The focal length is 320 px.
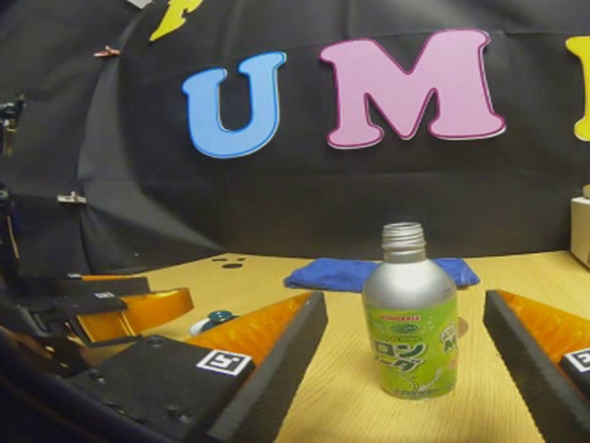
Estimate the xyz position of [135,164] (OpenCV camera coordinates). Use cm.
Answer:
(-54.4, -17.8, 92.2)

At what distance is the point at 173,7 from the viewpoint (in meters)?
0.775

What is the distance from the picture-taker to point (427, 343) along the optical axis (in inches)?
7.26

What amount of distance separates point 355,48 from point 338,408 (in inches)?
27.38

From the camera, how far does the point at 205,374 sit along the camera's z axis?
0.276ft

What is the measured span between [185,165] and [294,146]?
0.340 meters

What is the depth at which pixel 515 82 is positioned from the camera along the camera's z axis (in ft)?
1.459

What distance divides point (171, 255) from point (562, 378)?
3.220 feet

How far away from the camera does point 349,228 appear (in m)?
0.704

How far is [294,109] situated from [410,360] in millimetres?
622

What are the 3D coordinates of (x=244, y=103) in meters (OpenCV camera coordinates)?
(-0.140, -0.311, 0.711)

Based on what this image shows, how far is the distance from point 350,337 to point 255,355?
0.964ft

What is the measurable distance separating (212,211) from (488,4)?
0.892m

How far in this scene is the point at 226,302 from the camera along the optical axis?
553 millimetres

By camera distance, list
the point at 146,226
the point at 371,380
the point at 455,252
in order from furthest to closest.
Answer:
the point at 146,226
the point at 455,252
the point at 371,380

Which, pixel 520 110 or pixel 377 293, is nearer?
pixel 377 293

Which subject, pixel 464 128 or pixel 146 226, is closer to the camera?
pixel 464 128

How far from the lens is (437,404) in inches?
8.03

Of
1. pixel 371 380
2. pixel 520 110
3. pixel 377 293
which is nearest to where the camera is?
pixel 377 293

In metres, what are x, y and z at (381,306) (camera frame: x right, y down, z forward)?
(0.052, 0.064, 0.191)

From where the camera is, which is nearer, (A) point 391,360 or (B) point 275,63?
(A) point 391,360

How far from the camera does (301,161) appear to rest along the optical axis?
697 mm

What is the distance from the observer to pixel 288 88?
2.159 ft
